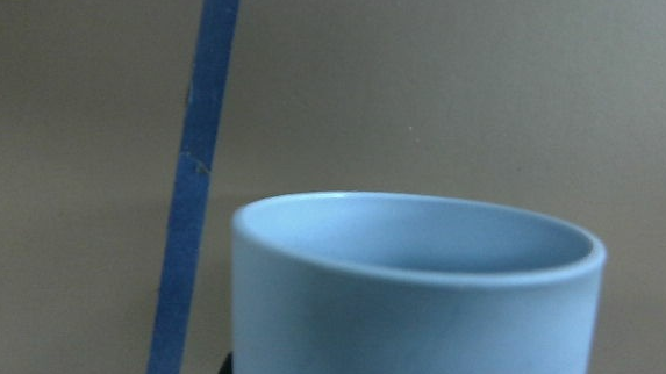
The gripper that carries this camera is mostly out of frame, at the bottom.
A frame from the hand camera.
Prompt: Tell me the distance from the viewpoint to the cup. (Unit: metres)
Response: 0.105 m

